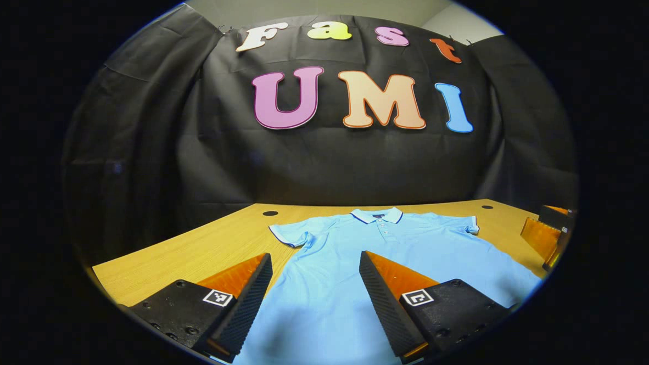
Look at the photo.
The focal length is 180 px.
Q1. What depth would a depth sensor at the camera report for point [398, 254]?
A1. Around 25.9 cm.

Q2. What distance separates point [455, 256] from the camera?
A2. I'd estimate 21.0 cm.

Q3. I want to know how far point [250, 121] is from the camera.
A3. I'd estimate 61.9 cm.

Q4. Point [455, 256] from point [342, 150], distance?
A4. Roughly 52.1 cm.

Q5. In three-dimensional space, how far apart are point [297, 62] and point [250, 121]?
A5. I get 35.5 cm.

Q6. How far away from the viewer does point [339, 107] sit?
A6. Somewhere near 59.8 cm.

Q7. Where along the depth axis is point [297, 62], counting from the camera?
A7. 57.3 cm or so.

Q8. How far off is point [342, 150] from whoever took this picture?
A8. 62.4 cm from the camera.

